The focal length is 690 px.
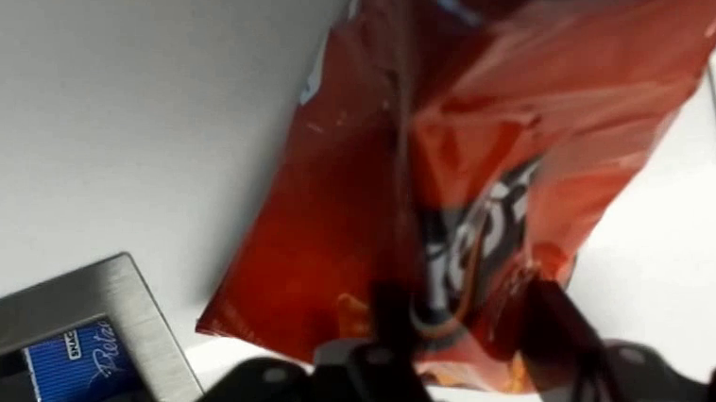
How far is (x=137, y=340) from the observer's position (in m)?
0.231

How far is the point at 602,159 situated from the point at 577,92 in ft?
0.100

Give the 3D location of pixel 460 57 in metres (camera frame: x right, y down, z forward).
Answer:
(0.018, -0.025, 0.124)

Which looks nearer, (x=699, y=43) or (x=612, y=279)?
(x=699, y=43)

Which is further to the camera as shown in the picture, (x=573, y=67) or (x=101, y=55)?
(x=101, y=55)

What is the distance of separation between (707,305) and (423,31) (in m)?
0.153

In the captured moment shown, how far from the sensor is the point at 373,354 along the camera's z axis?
126 millimetres

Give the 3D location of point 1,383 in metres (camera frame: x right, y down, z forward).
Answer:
(-0.285, 0.146, 0.534)

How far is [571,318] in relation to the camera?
0.484ft

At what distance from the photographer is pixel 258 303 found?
19.6 cm

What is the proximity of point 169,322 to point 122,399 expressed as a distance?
318 millimetres

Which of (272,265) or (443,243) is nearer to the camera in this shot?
(443,243)

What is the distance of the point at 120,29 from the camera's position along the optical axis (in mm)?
201

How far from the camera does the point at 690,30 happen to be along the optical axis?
0.420ft

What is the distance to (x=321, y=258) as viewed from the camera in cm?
18.4

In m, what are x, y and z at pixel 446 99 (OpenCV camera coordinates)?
(0.016, -0.018, 0.127)

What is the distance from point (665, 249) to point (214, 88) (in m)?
0.147

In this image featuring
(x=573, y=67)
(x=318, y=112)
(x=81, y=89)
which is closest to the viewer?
(x=573, y=67)

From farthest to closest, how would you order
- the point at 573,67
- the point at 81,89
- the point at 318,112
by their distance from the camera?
the point at 81,89, the point at 318,112, the point at 573,67

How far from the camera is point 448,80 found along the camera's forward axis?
12.6cm

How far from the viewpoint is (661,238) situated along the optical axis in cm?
21.9

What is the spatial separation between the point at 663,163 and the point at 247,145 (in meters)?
0.125

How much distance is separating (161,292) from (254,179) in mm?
51
